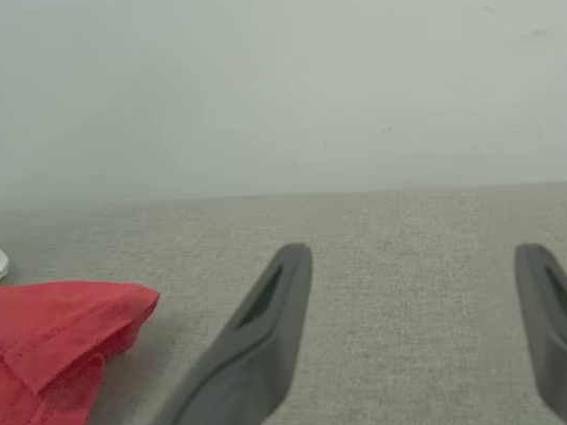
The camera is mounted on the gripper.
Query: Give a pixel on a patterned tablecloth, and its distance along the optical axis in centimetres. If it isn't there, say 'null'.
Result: null
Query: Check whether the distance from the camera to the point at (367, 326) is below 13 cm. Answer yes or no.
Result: No.
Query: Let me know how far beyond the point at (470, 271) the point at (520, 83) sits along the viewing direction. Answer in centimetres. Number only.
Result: 23.3
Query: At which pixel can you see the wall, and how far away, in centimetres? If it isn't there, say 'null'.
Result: (411, 13), 50.0 cm
